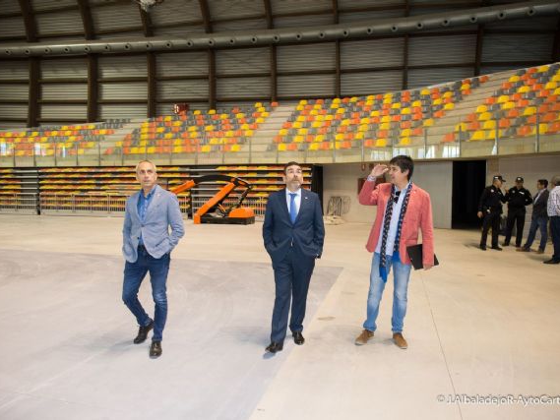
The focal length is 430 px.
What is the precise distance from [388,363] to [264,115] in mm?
16861

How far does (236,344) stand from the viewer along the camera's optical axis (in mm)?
3418

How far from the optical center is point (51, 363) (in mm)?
3078

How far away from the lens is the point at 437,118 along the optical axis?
14877mm

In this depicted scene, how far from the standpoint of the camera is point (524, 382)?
273cm

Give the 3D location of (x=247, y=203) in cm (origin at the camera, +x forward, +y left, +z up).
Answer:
(1636, 123, 26)

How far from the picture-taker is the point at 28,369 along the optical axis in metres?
2.97

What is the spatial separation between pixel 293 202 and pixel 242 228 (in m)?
9.21

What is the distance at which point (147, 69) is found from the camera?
846 inches

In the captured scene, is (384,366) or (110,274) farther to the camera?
(110,274)

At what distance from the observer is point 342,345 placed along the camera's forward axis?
11.1 ft

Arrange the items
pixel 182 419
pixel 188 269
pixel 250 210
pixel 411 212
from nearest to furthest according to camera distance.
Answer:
1. pixel 182 419
2. pixel 411 212
3. pixel 188 269
4. pixel 250 210

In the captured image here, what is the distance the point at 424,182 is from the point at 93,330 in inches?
463

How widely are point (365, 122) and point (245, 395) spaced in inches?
578

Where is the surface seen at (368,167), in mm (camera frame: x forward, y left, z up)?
(14762, -3074, 1467)

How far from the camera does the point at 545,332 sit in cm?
364

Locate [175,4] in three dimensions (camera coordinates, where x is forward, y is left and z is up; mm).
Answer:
(20101, 4872, 9621)

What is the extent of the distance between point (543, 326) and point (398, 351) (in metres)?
1.58

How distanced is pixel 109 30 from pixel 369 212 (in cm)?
1598

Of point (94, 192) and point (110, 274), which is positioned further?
point (94, 192)

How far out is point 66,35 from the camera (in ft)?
71.5

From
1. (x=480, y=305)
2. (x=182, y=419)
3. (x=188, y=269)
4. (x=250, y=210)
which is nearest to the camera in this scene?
(x=182, y=419)

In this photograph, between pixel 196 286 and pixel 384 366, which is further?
pixel 196 286
